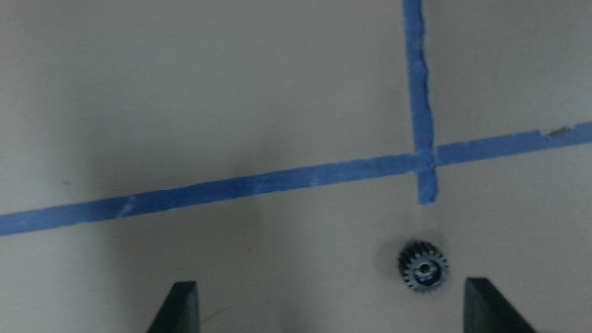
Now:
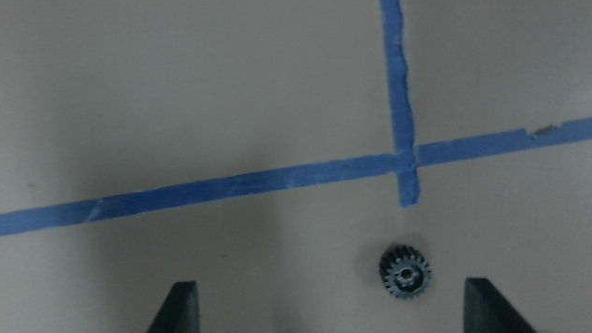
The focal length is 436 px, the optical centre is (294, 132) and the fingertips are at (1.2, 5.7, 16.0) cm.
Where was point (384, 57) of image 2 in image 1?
[405, 62]
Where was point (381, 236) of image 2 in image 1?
[400, 233]
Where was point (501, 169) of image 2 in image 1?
[516, 169]
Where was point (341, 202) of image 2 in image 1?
[362, 200]
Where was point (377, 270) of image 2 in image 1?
[396, 265]
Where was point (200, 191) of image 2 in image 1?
[228, 188]
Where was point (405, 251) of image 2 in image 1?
[423, 247]
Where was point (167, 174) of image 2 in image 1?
[196, 172]
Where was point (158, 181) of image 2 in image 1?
[187, 178]
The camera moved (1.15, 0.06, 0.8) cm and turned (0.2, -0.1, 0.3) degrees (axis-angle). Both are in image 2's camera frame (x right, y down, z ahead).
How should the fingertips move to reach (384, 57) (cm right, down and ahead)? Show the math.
Match in image 1: (405, 62)
Lens distortion: small
Without the rotation = (405, 62) rotated by (-0.2, 0.1, -0.3) degrees = (405, 63)
Parallax in x = 405 - 384 = 21 px
Pixels from centre = 405 - 294 = 111 px
Depth = (focal length · move right - pixels from centre · move ahead) / parallax = (436 · 1.15 - 111 · 0.8) / 21 = (501.4 - 88.8) / 21 = 412.6 / 21 = 19.6 cm
Right of the camera = (x - centre x) · depth / focal length = (384 - 294) · 19.6 / 436 = 4.0 cm
Down from the camera = (y - centre y) · depth / focal length = (57 - 132) · 19.6 / 436 = -3.4 cm
Offset = (right, down, depth) - fingertips = (4.0, -3.4, 19.6) - (1.2, 5.7, 16.0) = (2.8, -9.1, 3.6) cm
Between the fingers? no
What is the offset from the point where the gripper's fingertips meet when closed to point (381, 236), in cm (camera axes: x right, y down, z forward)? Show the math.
Match in image 1: (400, 233)
Lens distortion: small
Without the rotation = (400, 233) rotated by (-0.2, 0.1, -0.3) degrees = (401, 234)
Parallax in x = 401 - 381 = 20 px
Pixels from centre = 401 - 294 = 107 px
Depth = (focal length · move right - pixels from centre · move ahead) / parallax = (436 · 1.15 - 107 · 0.8) / 20 = (501.4 - 85.6) / 20 = 415.8 / 20 = 20.8 cm
Right of the camera = (x - centre x) · depth / focal length = (381 - 294) · 20.8 / 436 = 4.2 cm
Down from the camera = (y - centre y) · depth / focal length = (236 - 132) · 20.8 / 436 = 5.0 cm
Offset = (right, down, depth) - fingertips = (4.2, 5.0, 20.8) - (1.2, 5.7, 16.0) = (3.0, -0.7, 4.8) cm
Between the fingers? no
